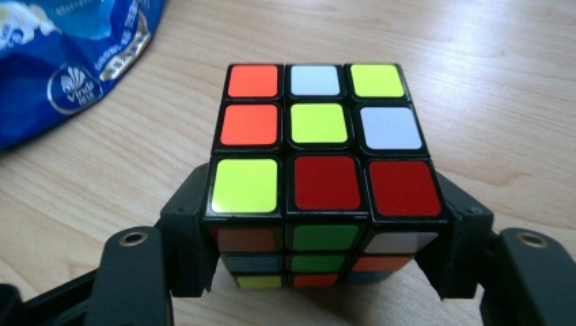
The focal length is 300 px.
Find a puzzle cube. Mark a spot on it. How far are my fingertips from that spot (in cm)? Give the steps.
Where the fingertips would meet: at (310, 180), depth: about 11.2 cm
Puzzle cube: at (319, 136), depth: about 7.3 cm
Forward = object depth - fingertip depth = 7.3 - 11.2 = -3.9 cm
Right of the fingertips: about -0.1 cm
Down from the fingertips: about -1.3 cm
Total distance = sqrt(forward^2 + right^2 + down^2) = sqrt((-3.9)^2 + (-0.1)^2 + (-1.3)^2) = 4.1 cm
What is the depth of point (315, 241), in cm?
6.7
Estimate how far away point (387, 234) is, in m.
0.064
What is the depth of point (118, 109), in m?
0.160
